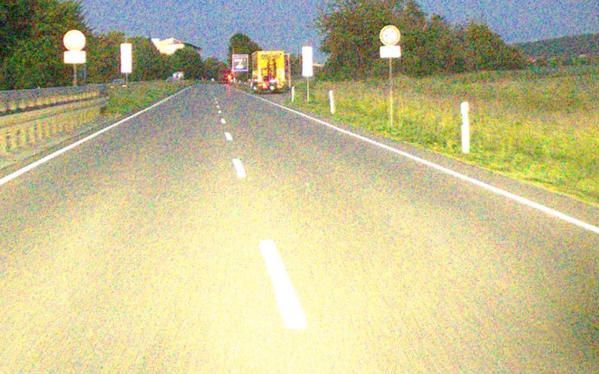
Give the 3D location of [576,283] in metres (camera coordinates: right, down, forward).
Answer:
(2.10, 0.69, 9.52)

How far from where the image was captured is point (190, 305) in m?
8.41

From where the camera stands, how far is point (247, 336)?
289 inches

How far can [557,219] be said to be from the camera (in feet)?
45.0

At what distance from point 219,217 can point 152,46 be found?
63.9 meters

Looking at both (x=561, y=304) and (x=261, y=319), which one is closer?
(x=261, y=319)

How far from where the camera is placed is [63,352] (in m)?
6.92

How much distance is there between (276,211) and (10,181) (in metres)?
5.17

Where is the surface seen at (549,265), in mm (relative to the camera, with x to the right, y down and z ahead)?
(2063, 612, 10317)

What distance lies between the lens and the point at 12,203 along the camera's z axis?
15.0 meters

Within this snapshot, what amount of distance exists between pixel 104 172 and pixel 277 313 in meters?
12.1

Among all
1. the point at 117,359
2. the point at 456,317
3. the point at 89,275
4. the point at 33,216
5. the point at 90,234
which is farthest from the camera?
the point at 33,216

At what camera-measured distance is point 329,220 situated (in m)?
13.5

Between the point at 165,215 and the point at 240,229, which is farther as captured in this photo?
the point at 165,215

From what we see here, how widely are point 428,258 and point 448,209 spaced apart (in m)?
3.98

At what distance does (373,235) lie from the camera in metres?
12.3

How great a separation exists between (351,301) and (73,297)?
6.29ft

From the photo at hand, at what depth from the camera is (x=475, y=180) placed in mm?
18804

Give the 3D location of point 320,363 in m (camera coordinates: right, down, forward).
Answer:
(0.11, 0.91, 6.78)

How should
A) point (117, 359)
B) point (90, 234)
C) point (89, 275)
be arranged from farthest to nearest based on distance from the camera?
point (90, 234) > point (89, 275) > point (117, 359)

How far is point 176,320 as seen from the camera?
307 inches

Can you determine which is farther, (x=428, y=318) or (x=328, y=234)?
(x=328, y=234)

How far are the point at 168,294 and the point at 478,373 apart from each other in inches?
113
